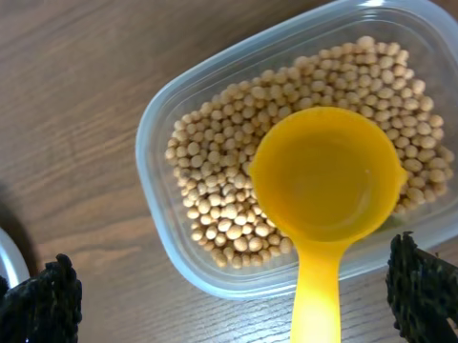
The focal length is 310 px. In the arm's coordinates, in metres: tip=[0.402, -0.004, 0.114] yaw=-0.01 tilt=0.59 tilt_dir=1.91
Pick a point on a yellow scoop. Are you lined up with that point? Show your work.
Yellow scoop: at (329, 176)
Spot straight below the gripper: (254, 251)
Gap right in the image: about 0.040 m
Gap up in the image: about 0.040 m
Image right, in the arm's axes = (cos(yaw), sin(yaw)) = (cos(-0.01), sin(-0.01)) = (1.000, -0.010)
Image up, in the arm's axes = (-sin(yaw), cos(yaw)) = (0.010, 1.000)
Move = gap right * image right + gap up * image up = 0.040 * (1.000, -0.010) + 0.040 * (0.010, 1.000) = (0.040, 0.040) m
Target = tip + move = (0.402, -0.004) + (0.040, 0.040) = (0.442, 0.036) m
Distance to move = sqrt(0.040^2 + 0.040^2) = 0.057 m
Lined up (within 0.02 m)? 0.057 >= 0.02, so no
